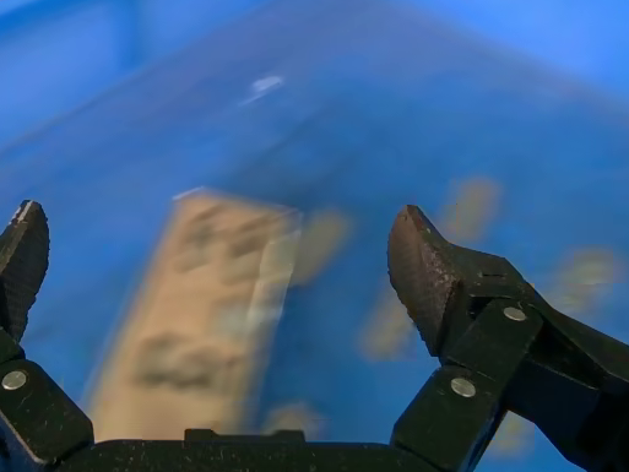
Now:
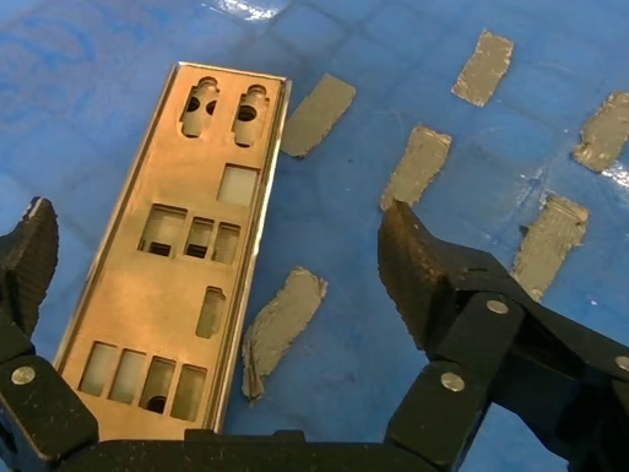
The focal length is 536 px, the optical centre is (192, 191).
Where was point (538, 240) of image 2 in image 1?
hidden
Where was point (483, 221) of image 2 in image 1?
hidden
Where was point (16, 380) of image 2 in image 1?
on the gripper
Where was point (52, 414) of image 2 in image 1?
on the gripper
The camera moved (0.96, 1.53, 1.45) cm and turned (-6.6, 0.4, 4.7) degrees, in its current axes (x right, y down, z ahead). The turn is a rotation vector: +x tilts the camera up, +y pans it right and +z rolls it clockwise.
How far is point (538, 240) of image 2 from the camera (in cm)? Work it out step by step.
Same point in image 1: hidden, so can't triangulate
Depth by eye ≈ 20.7 cm
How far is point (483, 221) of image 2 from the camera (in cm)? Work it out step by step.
Same point in image 1: hidden, so can't triangulate
Depth by eye ≈ 21.5 cm
